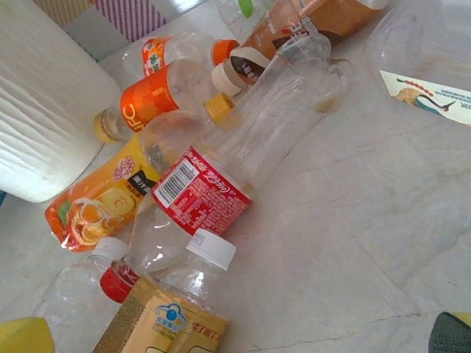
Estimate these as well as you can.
(1) Length of the white cap at (x=206, y=243)? (Unit: centimetres) Round it.
Solution: 3 centimetres.
(2) Is the white cap at (x=206, y=243) or the red cap at (x=223, y=47) the nearer one?
Solution: The white cap.
(3) Please determine how far apart the white cap at (x=206, y=243) and the red cap at (x=223, y=47) are. (Unit: centimetres) Round it.
Solution: 22 centimetres.
